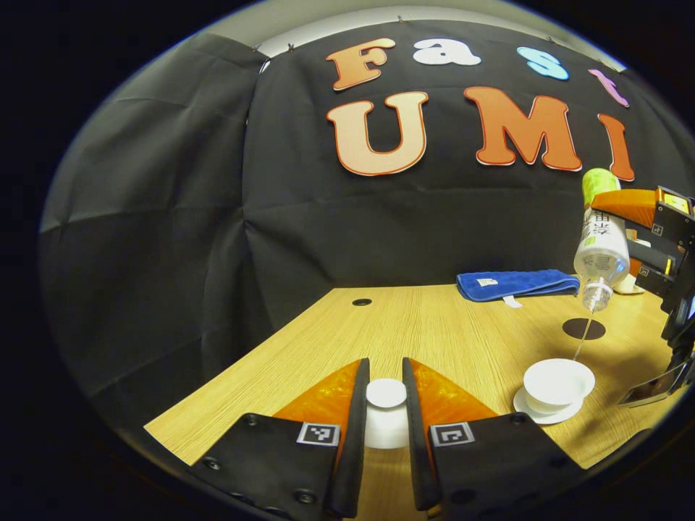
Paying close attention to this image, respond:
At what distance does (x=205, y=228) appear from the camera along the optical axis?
562 mm

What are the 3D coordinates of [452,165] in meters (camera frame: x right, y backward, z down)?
(0.294, -0.574, -0.321)

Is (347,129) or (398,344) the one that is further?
(347,129)

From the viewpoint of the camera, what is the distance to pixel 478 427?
0.054 meters

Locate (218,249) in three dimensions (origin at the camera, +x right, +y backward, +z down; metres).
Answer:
(-0.382, -0.606, -0.038)

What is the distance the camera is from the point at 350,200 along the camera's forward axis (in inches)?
27.30

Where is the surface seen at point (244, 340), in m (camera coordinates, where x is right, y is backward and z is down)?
(-0.340, -0.653, 0.284)

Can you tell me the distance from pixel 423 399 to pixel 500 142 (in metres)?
0.738

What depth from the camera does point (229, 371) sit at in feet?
1.034

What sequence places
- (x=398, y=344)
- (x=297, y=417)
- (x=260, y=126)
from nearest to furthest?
1. (x=297, y=417)
2. (x=398, y=344)
3. (x=260, y=126)

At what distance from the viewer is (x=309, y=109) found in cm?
65.5

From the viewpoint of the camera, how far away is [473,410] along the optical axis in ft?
0.233

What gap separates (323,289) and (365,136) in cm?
59.6

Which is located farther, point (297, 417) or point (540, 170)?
point (540, 170)

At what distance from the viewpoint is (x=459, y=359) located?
30.7cm

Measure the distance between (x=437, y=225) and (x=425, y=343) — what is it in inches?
16.35

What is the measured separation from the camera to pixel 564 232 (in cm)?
46.8

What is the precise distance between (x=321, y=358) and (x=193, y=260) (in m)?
0.441

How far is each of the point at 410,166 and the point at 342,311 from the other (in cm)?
50.9

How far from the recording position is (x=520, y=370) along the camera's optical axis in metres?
0.229

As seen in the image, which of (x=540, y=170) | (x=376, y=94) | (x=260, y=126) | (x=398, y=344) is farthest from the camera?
(x=260, y=126)

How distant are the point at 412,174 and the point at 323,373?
2.017 ft

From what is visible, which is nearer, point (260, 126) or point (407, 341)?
point (407, 341)
